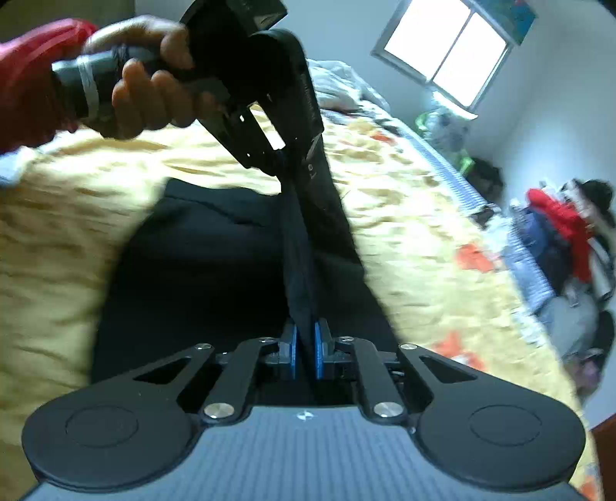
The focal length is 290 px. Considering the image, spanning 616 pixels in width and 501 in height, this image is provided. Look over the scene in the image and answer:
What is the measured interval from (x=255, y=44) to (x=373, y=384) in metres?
0.170

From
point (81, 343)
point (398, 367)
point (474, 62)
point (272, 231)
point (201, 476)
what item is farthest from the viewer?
point (474, 62)

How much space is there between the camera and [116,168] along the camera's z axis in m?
0.254

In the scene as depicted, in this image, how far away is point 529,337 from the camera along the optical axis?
1.252ft

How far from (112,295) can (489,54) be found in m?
2.930

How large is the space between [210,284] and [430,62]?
245.6 centimetres

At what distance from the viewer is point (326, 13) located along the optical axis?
4.834ft

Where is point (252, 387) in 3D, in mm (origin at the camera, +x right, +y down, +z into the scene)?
(-14, 32, 67)

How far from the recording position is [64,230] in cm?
17.7

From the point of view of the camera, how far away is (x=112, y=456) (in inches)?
1.41

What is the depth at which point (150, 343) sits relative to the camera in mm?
157

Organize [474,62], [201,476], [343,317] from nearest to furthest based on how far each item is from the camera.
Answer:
[201,476]
[343,317]
[474,62]

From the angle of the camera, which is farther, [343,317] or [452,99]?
[452,99]

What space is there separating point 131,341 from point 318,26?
7.240 feet

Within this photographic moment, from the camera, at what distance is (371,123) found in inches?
33.04

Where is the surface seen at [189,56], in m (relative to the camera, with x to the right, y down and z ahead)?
(-0.072, -0.125, 0.133)

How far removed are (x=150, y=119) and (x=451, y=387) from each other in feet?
0.655

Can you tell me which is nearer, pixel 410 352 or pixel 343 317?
pixel 410 352

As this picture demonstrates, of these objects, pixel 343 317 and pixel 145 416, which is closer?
pixel 145 416

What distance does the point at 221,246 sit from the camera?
243 millimetres

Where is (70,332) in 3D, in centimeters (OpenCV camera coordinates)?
(-15.0, 4.6, 13.1)

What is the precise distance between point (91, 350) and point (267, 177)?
293 millimetres

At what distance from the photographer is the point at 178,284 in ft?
0.651
